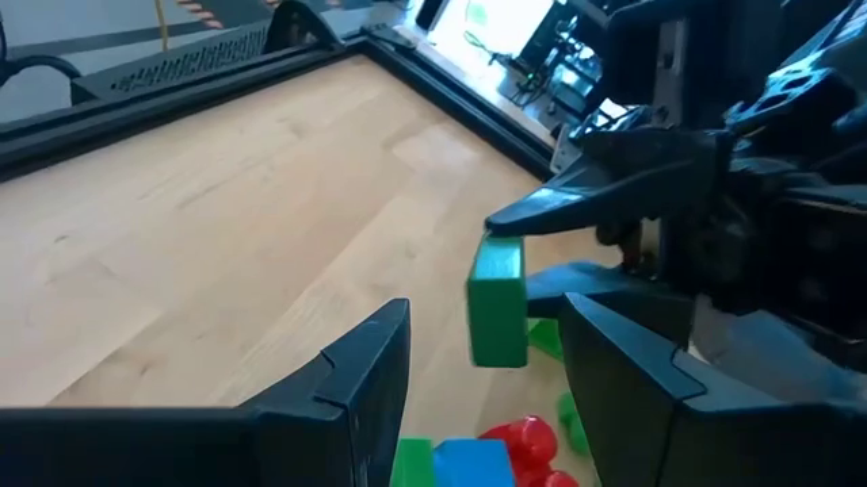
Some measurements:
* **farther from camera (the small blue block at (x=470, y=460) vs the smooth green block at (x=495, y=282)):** The small blue block.
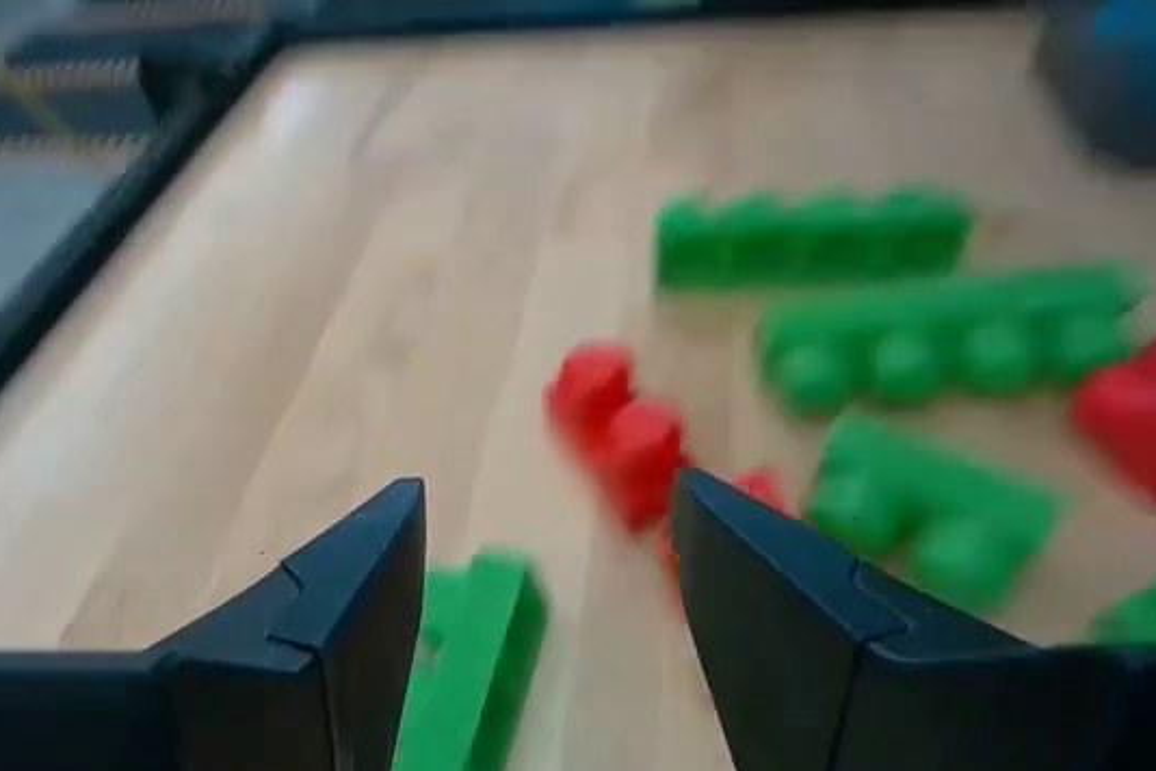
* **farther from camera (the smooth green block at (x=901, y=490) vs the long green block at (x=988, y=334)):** The long green block.
